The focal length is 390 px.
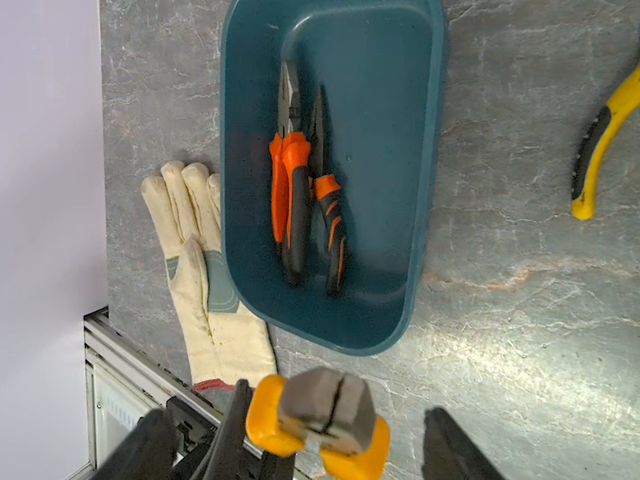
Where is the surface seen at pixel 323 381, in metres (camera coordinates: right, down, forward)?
(0.001, 0.037, 0.116)

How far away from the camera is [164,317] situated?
50.5cm

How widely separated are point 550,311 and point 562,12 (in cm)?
17.4

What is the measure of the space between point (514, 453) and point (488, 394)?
0.142 ft

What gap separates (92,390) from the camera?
0.653m

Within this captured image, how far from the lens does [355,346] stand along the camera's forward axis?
0.286 meters

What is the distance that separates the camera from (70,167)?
52.4cm

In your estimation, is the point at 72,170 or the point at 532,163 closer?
the point at 532,163

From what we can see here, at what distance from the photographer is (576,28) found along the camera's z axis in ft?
0.767

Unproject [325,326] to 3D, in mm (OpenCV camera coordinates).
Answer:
(3, 61, 312)

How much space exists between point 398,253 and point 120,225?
0.385 m

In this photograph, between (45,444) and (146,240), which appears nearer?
(146,240)

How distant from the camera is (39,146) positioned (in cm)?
48.5

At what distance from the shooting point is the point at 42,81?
1.510 feet

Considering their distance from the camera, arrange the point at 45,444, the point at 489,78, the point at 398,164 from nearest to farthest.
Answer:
the point at 489,78 → the point at 398,164 → the point at 45,444

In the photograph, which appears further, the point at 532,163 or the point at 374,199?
the point at 374,199

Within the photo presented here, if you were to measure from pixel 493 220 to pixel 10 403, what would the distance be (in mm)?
695

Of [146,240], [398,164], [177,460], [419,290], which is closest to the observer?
[398,164]

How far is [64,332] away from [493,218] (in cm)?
63.3

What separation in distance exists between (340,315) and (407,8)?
21.9 centimetres

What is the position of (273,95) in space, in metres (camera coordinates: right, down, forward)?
(-0.040, -0.113, 0.321)

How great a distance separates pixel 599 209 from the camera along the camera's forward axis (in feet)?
0.823

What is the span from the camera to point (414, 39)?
0.273m
